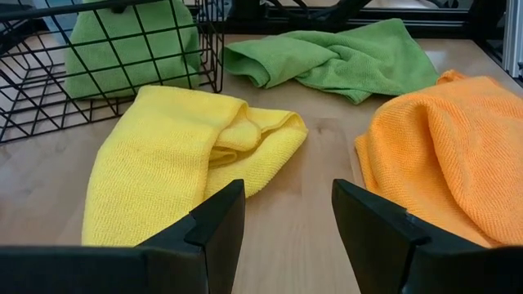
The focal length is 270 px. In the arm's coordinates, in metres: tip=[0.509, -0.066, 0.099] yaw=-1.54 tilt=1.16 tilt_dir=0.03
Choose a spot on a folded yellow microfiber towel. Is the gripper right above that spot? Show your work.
Folded yellow microfiber towel: pixel (176, 155)
Spot straight below the gripper: (277, 285)
Offset right in the picture ≈ -0.077 m
Offset up in the picture ≈ 0.078 m
Picture right, in the arm's axes = (cos(yaw), sin(yaw)) = (cos(-1.54), sin(-1.54)) = (0.031, -1.000)
Picture up, in the arm's axes = (-sin(yaw), cos(yaw)) = (1.000, 0.031)
Move = offset right × picture right + offset up × picture up = -0.077 × (0.031, -1.000) + 0.078 × (1.000, 0.031) = (0.076, 0.079) m
Target = tip + move = (0.509, -0.066) + (0.076, 0.079) = (0.585, 0.013) m
Length of the move = √(0.076² + 0.079²) = 0.110 m
Lined up (within 0.02 m)? 0.110 ≥ 0.02, so no
